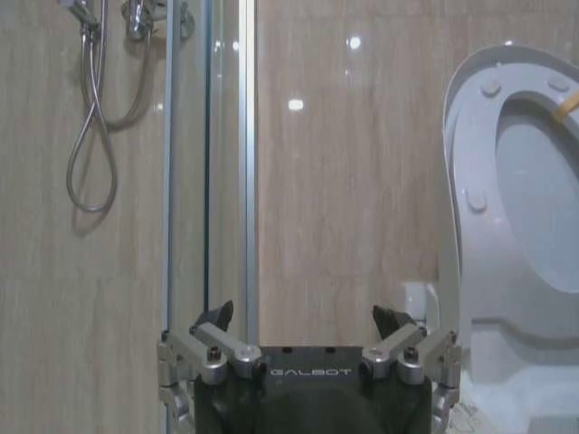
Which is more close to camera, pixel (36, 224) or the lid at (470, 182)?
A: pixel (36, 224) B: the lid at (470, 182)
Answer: B
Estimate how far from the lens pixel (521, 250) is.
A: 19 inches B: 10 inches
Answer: A
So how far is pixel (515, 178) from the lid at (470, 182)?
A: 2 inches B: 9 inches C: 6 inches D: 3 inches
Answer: C
